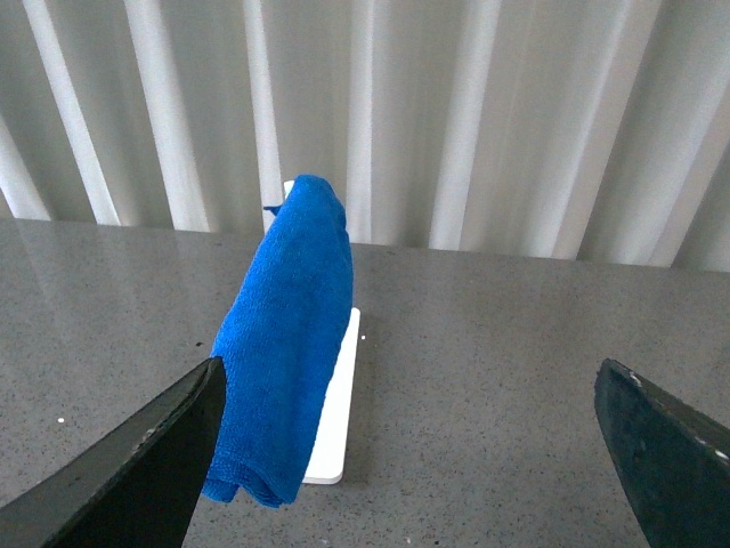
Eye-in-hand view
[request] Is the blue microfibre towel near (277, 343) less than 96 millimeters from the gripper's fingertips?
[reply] no
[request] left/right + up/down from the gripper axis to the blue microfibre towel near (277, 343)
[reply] left: 58 millimeters and down: 92 millimeters
